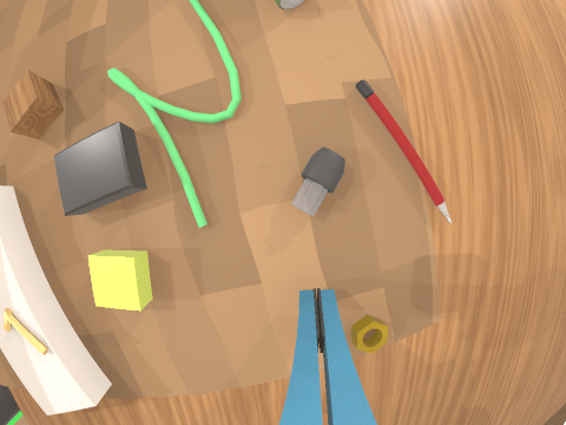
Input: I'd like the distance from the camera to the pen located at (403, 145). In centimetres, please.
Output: 13.7 cm
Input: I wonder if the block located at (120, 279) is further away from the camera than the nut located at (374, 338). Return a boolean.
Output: false
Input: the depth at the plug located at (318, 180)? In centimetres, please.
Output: 12.5 cm
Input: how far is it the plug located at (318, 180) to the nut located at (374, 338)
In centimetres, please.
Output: 10.0 cm
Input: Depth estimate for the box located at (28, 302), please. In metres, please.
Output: 0.102 m
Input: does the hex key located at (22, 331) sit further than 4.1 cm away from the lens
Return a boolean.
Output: true
